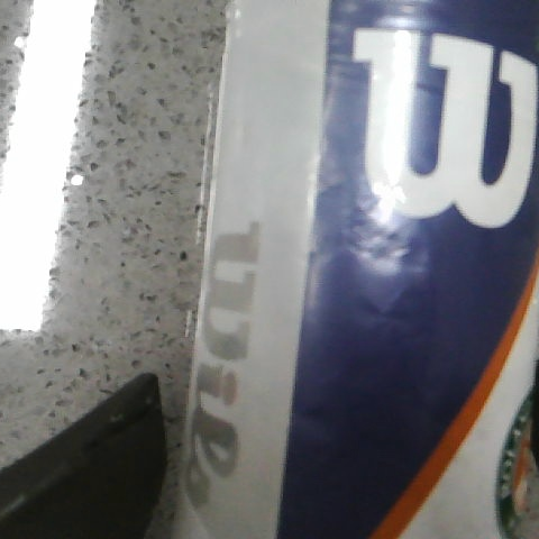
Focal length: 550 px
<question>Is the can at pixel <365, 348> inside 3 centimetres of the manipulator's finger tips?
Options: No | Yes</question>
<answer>No</answer>
